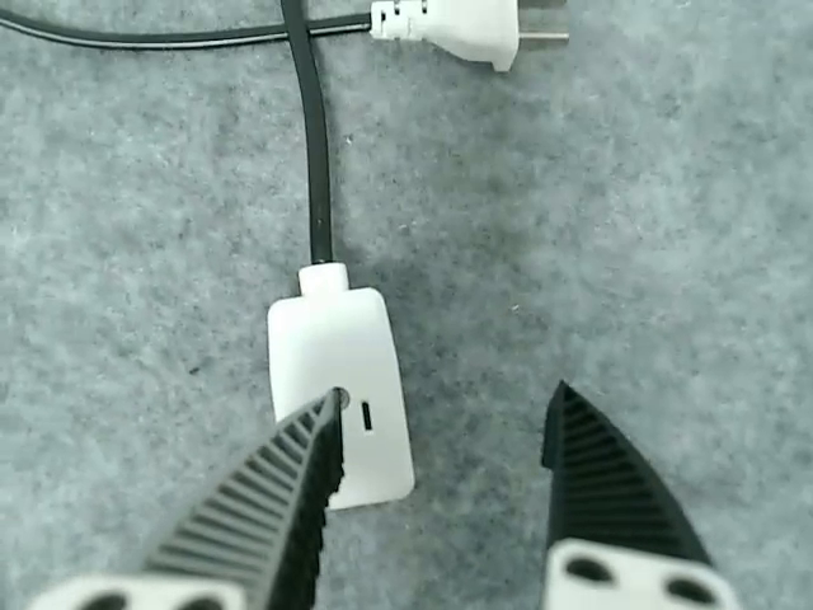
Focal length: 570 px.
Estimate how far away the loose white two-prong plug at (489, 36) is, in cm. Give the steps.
Physical size ≈ 5.5 cm
Endpoints: (372, 36), (567, 36)
Apparent size = 567 − 372 = 195 px
Distance = focal length × physical size ÷ apparent size = 570 × 5.5 ÷ 195 = 16.1 cm
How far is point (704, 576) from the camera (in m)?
0.075
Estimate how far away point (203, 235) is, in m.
0.154
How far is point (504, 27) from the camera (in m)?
0.149
